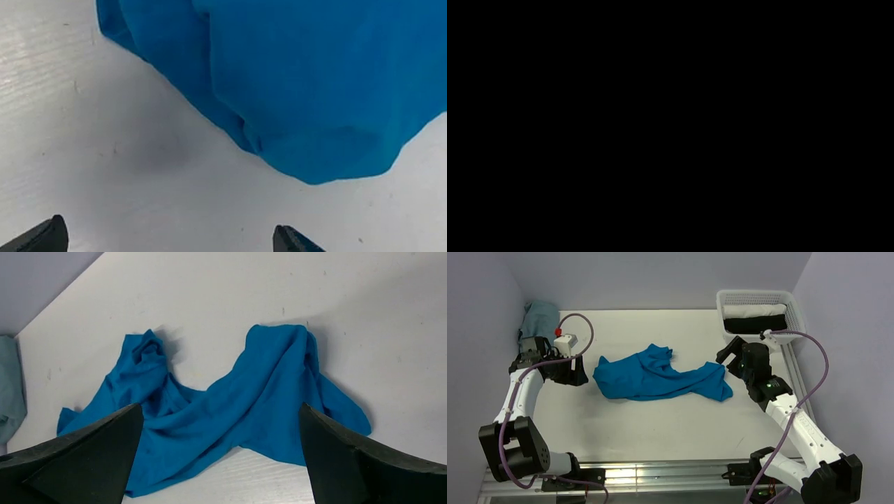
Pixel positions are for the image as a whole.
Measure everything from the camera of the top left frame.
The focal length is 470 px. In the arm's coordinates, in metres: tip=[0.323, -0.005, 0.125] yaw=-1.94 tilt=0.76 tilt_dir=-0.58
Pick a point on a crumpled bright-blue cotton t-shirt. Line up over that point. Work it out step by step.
Crumpled bright-blue cotton t-shirt: at (345, 19)
Where the gripper would land: (136, 180)
Offset right in the picture ≈ 0.081 m
Offset up in the picture ≈ 0.077 m
Picture right, in the arm's axes = (cos(yaw), sin(yaw)) = (cos(-1.94), sin(-1.94)) = (-0.361, -0.933)
Picture up, in the arm's axes = (-sin(yaw), cos(yaw)) = (0.933, -0.361)
Move = offset right × picture right + offset up × picture up = 0.081 × (-0.361, -0.933) + 0.077 × (0.933, -0.361) = (0.043, -0.103) m
Target = tip + move = (0.323, -0.005) + (0.043, -0.103) = (0.366, -0.108) m
Distance to move = √(0.043² + (-0.103)²) = 0.112 m
Lined up already (within 0.02 m)? 0.112 ≥ 0.02, so no
